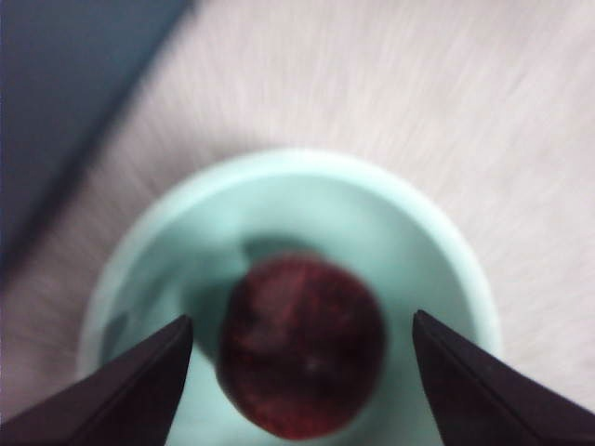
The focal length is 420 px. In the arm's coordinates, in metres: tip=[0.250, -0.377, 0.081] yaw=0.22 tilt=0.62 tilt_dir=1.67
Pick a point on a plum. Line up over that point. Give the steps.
Plum: pixel (302, 343)
Going straight down, the gripper lands at: (307, 324)
Offset right in the image ≈ -0.001 m
Offset up in the image ≈ -0.005 m
Image right, in the arm's axes = (cos(yaw), sin(yaw)) = (cos(0.22), sin(0.22)) = (0.976, 0.218)
Image up, in the arm's axes = (-sin(yaw), cos(yaw)) = (-0.218, 0.976)
Move = offset right × image right + offset up × image up = -0.001 × (0.976, 0.218) + (-0.005) × (-0.218, 0.976) = (0.000, -0.005) m
Target = tip + move = (0.250, -0.377) + (0.000, -0.005) = (0.250, -0.382) m
Length of the move = √(0.000² + (-0.005)²) = 0.005 m
Lined up to begin with (within 0.02 m)? 0.005 < 0.02, so yes
